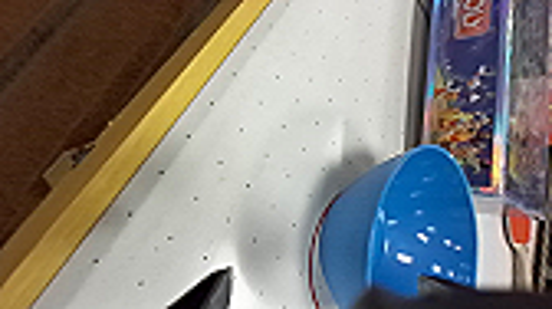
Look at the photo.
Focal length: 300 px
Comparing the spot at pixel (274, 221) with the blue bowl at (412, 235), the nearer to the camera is the spot at pixel (274, 221).
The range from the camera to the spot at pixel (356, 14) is 28.6 cm.
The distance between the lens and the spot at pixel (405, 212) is 28.0 cm.
